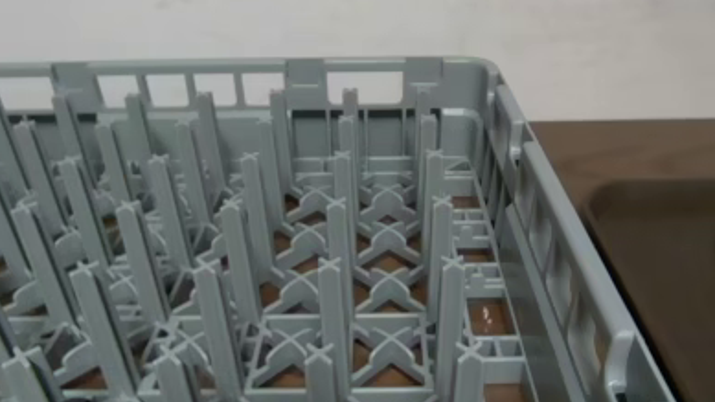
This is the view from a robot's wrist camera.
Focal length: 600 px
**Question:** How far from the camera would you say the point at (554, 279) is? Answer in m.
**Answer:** 0.285m

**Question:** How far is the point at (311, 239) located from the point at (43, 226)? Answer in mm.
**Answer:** 161mm

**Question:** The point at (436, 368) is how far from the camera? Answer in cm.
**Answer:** 28.2cm

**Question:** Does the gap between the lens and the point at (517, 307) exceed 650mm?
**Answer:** no

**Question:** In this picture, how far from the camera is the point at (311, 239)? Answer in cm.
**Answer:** 40.6cm

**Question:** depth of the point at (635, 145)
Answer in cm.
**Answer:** 55.5cm

